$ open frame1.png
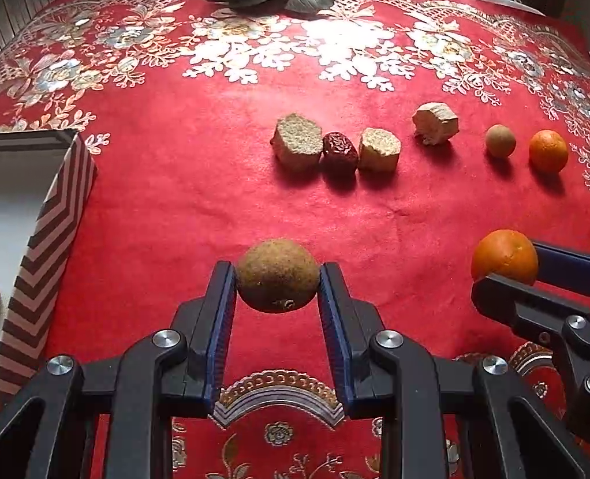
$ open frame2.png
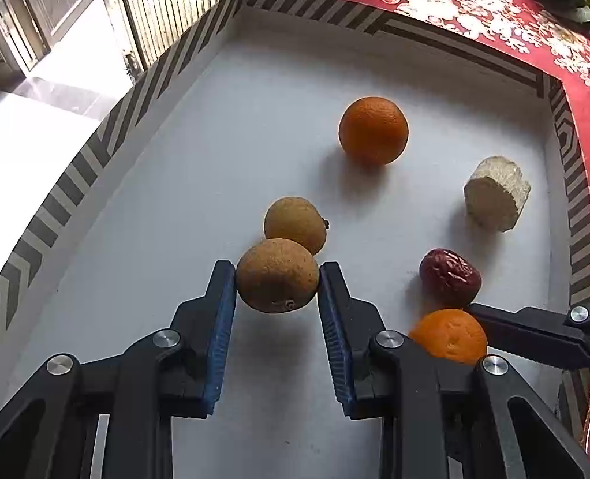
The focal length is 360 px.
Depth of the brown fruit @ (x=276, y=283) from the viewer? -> 4.4 in
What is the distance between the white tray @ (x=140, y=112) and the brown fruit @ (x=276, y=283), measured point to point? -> 4.3 in
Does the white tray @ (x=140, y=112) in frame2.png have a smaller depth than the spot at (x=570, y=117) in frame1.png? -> yes
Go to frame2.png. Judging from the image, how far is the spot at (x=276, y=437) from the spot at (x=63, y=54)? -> 77.1 in
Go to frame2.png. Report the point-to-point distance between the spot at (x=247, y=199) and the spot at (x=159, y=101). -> 2.8 in
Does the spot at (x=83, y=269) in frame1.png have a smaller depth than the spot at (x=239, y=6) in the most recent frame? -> yes
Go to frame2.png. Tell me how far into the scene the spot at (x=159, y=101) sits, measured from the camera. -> 6.5 in
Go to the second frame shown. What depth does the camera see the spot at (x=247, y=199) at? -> 6.3 in
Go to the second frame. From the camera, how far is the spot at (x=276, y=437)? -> 4.7 in
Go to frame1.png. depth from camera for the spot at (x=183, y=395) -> 2.8 in
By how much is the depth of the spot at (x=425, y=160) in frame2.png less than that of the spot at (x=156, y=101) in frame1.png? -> 2.3 in
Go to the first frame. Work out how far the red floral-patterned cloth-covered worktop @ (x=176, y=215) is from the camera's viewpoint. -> 7.3 in
